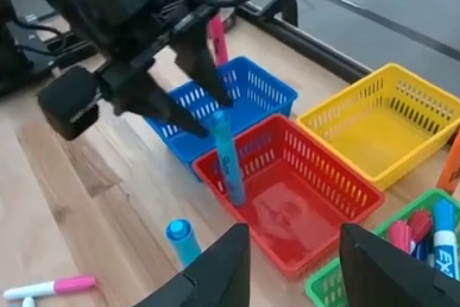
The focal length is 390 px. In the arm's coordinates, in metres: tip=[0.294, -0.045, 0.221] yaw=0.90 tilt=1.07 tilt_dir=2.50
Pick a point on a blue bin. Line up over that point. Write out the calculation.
Blue bin: pixel (246, 88)
Where the gripper would land: below the picture
Error right in the picture ≈ -0.041 m
Error up in the picture ≈ 0.358 m
Picture right, in the arm's axes = (cos(yaw), sin(yaw)) = (cos(0.90), sin(0.90)) = (0.622, 0.783)
Picture up, in the arm's axes = (-sin(yaw), cos(yaw)) = (-0.783, 0.622)
Move = error right × picture right + error up × picture up = -0.041 × (0.622, 0.783) + 0.358 × (-0.783, 0.622) = (-0.306, 0.191) m
Goal = tip + move = (0.294, -0.045) + (-0.306, 0.191) = (-0.012, 0.146) m
Length of the move = √((-0.306)² + 0.191²) = 0.361 m
Lined up already (within 0.02 m)? 0.361 ≥ 0.02, so no
